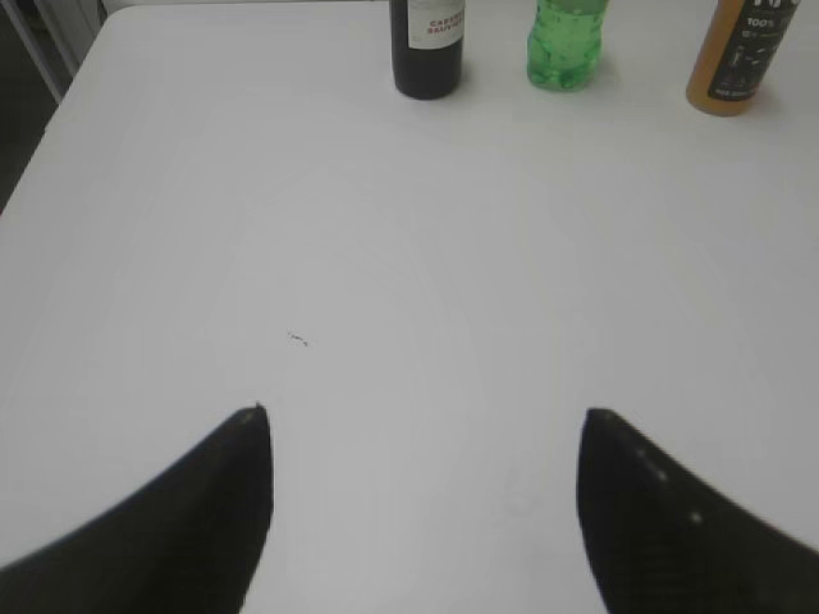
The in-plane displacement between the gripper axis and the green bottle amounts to 4.5 inches right and 3.3 inches up.
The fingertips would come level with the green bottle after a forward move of 16.8 inches.
